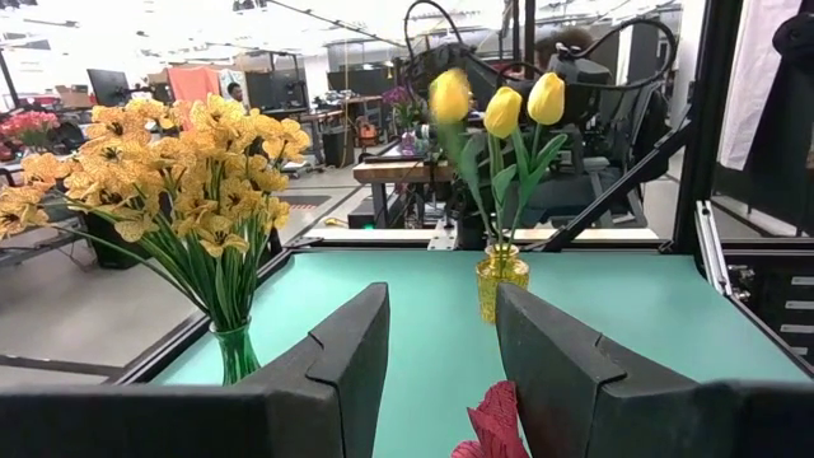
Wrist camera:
Input: how far do the fingers have to go forward to get to the yellow tulip near (x=547, y=97)
Output: 339 mm.
Input: Identify whether the yellow tulip near (x=547, y=97) is left or right of the gripper in the image.
Output: Right.
Input: how far is the yellow tulip near (x=547, y=97) off the gripper line vertically in the hand cam
Output: Up by 42 mm.
